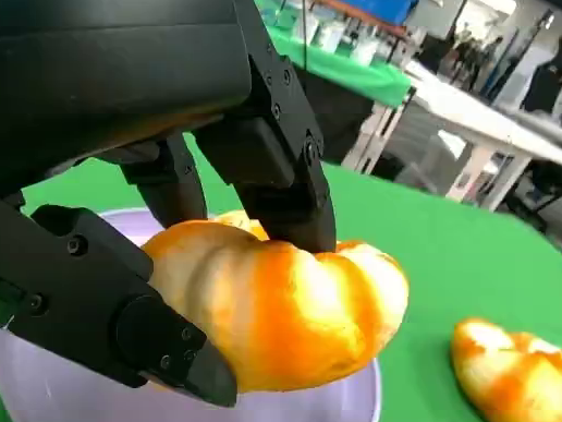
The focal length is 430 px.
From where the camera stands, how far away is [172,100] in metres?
0.072

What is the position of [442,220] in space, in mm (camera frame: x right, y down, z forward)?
(204, 13, 551)

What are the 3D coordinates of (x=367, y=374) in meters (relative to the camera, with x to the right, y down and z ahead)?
(0.048, 0.091, 0.238)

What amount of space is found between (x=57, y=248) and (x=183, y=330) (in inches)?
1.41

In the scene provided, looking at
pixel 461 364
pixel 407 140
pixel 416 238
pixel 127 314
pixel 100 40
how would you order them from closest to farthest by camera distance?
1. pixel 100 40
2. pixel 127 314
3. pixel 461 364
4. pixel 416 238
5. pixel 407 140

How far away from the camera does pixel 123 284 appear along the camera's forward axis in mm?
90

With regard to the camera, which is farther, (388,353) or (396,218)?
(396,218)

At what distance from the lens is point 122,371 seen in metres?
0.091

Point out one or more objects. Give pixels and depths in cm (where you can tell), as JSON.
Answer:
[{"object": "bread", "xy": [281, 310]}, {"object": "pale plate", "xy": [48, 416], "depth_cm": 16.4}]

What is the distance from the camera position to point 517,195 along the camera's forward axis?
10.462ft

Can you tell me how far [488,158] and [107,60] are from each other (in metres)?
1.335

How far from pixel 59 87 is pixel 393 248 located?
0.404m

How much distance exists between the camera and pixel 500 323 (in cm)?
38.5

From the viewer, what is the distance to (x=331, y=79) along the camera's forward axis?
96.4 centimetres

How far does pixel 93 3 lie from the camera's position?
6.1cm

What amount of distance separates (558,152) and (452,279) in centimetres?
118.9

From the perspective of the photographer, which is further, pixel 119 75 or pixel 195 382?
pixel 195 382

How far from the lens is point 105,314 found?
87 mm
